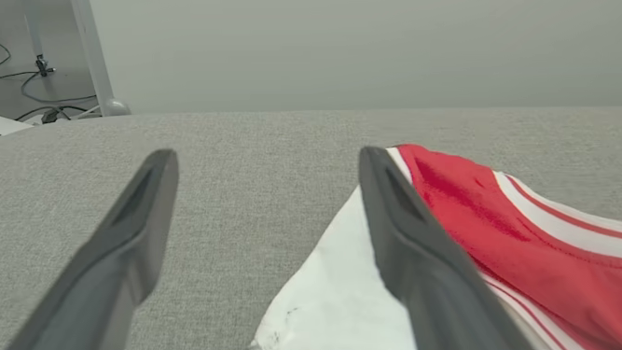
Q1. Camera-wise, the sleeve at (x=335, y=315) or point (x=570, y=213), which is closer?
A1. The sleeve at (x=335, y=315).

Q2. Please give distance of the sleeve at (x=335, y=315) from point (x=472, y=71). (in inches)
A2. 19.6 inches.

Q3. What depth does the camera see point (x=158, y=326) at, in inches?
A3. 8.5 inches.

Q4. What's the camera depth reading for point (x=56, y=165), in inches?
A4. 12.9 inches.

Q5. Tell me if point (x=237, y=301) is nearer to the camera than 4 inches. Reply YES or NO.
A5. NO.

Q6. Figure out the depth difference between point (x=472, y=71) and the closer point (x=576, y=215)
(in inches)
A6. 14.2 inches.

